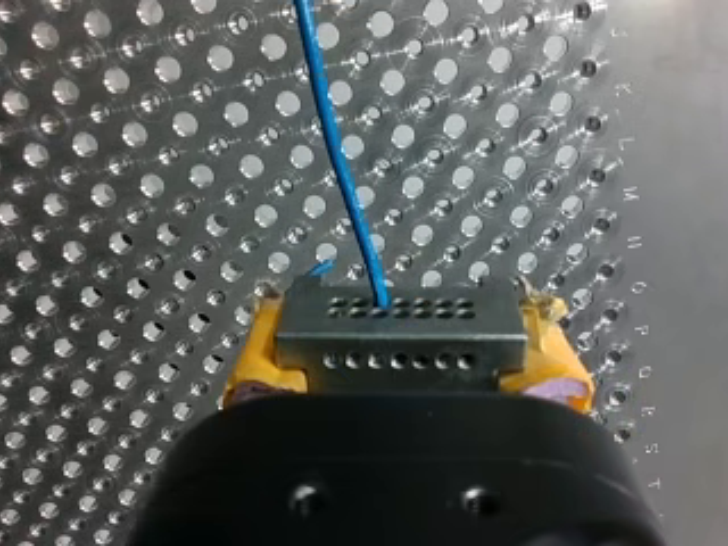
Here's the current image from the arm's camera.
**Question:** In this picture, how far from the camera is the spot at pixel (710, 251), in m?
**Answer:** 0.271 m

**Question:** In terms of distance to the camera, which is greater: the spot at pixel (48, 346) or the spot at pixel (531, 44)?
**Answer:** the spot at pixel (48, 346)

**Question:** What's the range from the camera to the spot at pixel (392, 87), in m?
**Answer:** 0.255 m

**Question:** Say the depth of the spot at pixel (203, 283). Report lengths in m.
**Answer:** 0.288 m

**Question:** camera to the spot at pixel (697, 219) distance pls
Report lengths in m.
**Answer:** 0.266 m

